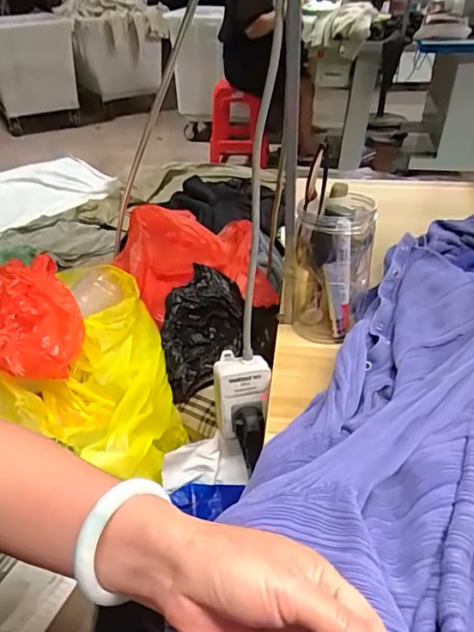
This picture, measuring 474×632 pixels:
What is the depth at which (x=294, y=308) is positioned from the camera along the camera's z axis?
24.73 inches

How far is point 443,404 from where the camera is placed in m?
0.461

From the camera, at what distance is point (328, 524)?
0.342 m

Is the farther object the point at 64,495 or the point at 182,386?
the point at 182,386

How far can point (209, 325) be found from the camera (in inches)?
29.04

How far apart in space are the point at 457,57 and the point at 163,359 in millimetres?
2394

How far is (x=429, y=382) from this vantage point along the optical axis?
483mm

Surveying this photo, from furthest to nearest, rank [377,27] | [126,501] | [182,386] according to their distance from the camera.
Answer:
[377,27]
[182,386]
[126,501]

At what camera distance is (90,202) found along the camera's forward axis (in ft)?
9.205

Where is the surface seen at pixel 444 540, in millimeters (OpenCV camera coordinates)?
(145, 158, 348)

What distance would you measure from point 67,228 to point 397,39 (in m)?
1.855

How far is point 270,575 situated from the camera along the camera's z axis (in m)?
0.225

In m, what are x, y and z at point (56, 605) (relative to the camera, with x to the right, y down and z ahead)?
(-0.192, 0.308, 0.498)

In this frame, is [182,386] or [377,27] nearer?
[182,386]

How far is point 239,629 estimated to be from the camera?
246mm

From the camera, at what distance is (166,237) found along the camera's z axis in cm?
85.5

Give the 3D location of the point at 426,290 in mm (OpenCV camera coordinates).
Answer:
(214, -27, 581)

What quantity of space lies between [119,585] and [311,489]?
0.165 meters

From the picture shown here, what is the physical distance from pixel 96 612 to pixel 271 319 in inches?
16.55

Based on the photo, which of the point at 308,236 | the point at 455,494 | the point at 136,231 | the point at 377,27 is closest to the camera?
the point at 455,494

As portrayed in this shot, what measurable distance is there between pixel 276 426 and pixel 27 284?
36.2 centimetres

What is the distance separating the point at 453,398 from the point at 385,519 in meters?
0.148

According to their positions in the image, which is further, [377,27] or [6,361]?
[377,27]
